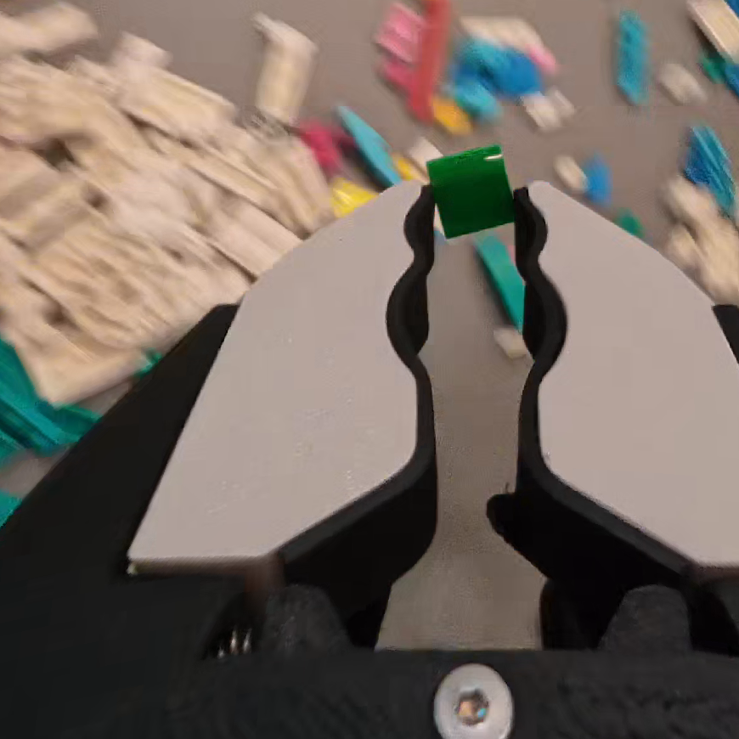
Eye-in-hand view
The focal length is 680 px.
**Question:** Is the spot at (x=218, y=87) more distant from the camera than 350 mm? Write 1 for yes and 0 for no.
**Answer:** 0

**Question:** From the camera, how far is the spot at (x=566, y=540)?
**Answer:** approx. 74 mm

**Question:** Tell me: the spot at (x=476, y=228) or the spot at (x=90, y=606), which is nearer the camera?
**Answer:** the spot at (x=90, y=606)

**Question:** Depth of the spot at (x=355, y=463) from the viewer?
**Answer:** approx. 77 mm

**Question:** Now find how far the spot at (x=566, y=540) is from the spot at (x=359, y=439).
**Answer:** approx. 24 mm

